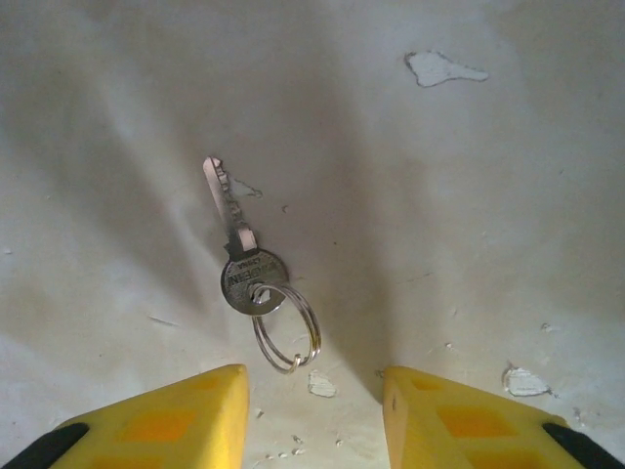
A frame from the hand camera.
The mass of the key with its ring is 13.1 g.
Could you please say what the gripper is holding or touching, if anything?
Nothing that can be seen

Estimate how far from the lens the surface at 231,120 is.
roughly 0.091m

How far from the camera would you say the surface at 399,312 is?
roughly 0.090m

How far away does the surface at 136,161 sit from the point where this was shot?
roughly 0.098m

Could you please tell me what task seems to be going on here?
The gripper seems to be positioned to pick up the key on a ring.

What's the depth to the key at 238,239?
roughly 0.095m

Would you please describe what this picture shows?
A silver-coloured key on a metal ring lies on a pale, worn surface with chipped patches, with two yellow gripper fingers at the bottom edge of the view.

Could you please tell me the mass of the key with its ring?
13.1 g

